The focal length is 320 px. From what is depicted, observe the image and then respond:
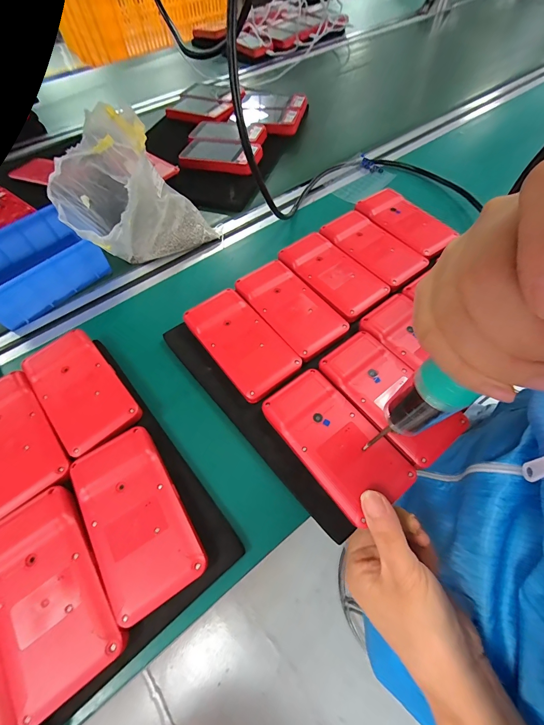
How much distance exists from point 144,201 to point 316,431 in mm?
308

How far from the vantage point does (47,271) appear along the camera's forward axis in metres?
0.35

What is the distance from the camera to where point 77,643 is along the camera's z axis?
0.19 m

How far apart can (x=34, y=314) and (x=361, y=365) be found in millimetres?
358

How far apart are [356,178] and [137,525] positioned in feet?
1.71

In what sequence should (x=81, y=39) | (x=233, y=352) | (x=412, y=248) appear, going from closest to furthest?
(x=233, y=352) → (x=412, y=248) → (x=81, y=39)

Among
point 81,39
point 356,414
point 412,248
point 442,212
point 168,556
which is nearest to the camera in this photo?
point 168,556

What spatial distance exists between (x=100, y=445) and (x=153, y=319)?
152 millimetres

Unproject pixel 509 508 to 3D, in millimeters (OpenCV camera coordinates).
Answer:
(178, 110, 237)

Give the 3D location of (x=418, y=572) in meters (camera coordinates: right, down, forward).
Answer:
(0.092, 0.133, 0.199)

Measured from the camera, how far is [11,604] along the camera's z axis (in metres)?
0.20

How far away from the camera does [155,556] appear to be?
21.2 cm

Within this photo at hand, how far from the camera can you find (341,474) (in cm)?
23.5

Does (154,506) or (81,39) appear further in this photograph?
(81,39)

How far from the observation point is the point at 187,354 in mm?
313

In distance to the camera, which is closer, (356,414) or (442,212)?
(356,414)

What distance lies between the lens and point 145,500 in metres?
0.23

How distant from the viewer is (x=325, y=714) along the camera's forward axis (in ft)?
2.29

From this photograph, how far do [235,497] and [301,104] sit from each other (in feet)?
2.19

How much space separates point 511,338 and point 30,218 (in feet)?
1.60

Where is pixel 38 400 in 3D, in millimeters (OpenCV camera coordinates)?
(-203, 33, 274)

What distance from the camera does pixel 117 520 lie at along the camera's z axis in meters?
0.22

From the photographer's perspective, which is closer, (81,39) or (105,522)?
(105,522)
